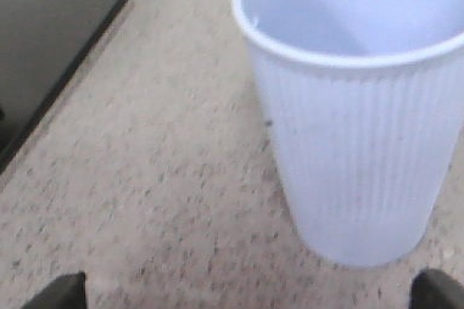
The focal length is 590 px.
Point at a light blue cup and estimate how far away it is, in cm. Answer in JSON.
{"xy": [365, 24], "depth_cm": 22.6}
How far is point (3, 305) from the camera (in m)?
0.243
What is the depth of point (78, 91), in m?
0.350
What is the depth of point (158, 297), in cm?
23.7
